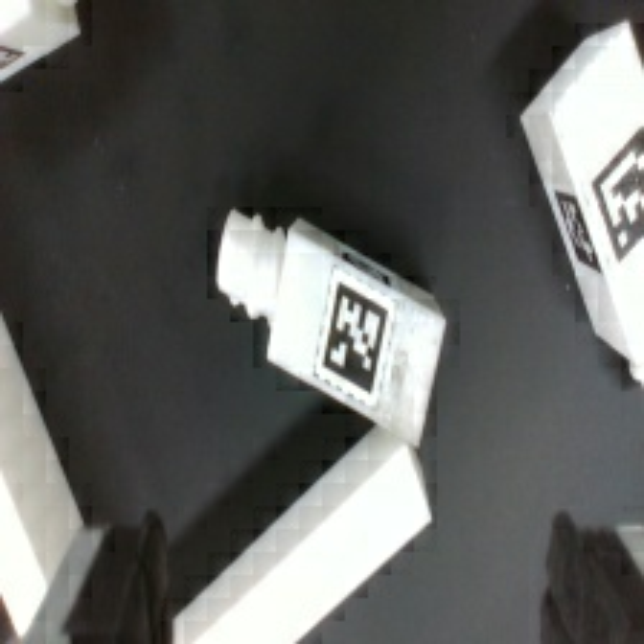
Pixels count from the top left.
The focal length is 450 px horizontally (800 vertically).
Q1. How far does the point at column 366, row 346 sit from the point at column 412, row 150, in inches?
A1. 2 inches

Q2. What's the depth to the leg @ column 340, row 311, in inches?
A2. 7 inches

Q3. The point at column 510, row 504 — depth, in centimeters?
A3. 21 centimeters

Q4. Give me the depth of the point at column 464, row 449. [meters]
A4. 0.21 meters

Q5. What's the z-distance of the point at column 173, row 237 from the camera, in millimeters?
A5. 204 millimeters

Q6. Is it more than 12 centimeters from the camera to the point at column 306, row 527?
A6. Yes

